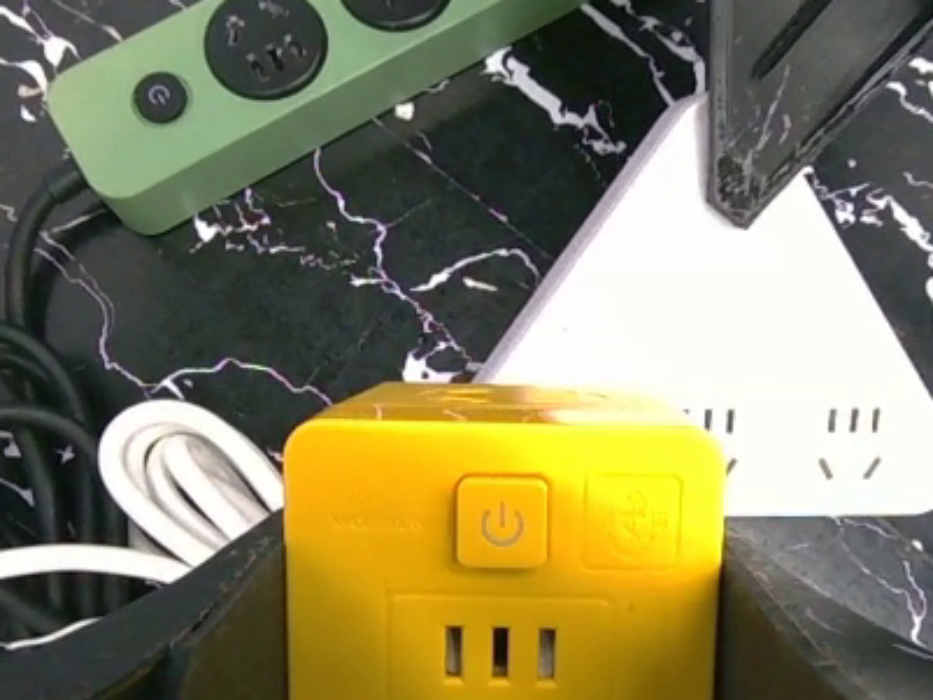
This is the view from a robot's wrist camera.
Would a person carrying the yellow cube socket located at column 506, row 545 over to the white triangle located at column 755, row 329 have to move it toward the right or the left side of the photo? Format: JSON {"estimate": "right"}
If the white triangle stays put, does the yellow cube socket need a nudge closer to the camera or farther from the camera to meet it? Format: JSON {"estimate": "farther"}
